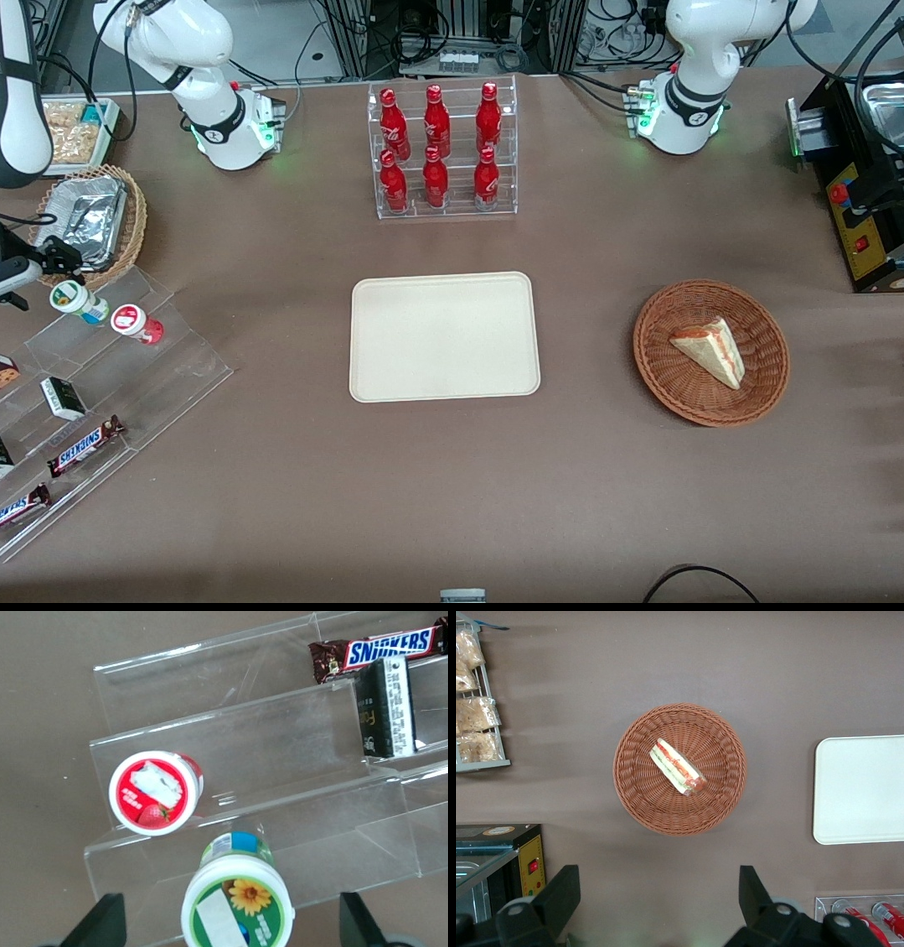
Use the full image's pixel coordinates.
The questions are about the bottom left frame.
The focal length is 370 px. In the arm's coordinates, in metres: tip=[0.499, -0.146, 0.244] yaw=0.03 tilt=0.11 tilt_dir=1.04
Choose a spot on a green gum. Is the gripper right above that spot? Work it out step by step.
Green gum: pixel (237, 910)
Going straight down, the gripper lands at: (234, 881)
Offset right in the picture ≈ 0.002 m
Offset up in the picture ≈ -0.013 m
Picture right, in the arm's axes = (cos(yaw), sin(yaw)) = (cos(0.03), sin(0.03)) = (1.000, 0.030)
Picture up, in the arm's axes = (-sin(yaw), cos(yaw)) = (-0.030, 1.000)
Move = offset right · picture right + offset up · picture up = 0.002 · (1.000, 0.030) + (-0.013) · (-0.030, 1.000) = (0.002, -0.013) m
Goal = tip + move = (0.499, -0.146) + (0.002, -0.013) = (0.501, -0.159) m
Length of the move = √(0.002² + (-0.013)²) = 0.013 m
Lined up (within 0.02 m)? 0.013 < 0.02, so yes
